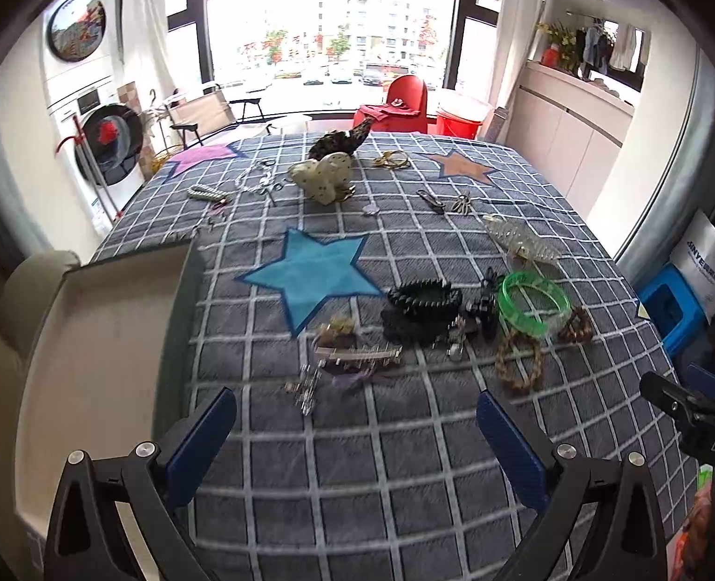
Could you estimate how far point column 244, row 149 is from the camera? Answer in a sentence.

Seen from the camera, point column 244, row 149 lies at a depth of 46.5 centimetres.

From the camera, how far is point column 554, row 133? Answer in a sentence.

The distance from the camera to point column 554, row 133 is 127.3 centimetres.

Please estimate how far point column 303, row 374 lies from point column 576, row 274. Answer in a sentence.

The vector from point column 303, row 374 to point column 576, row 274 has a length of 32.9 centimetres.

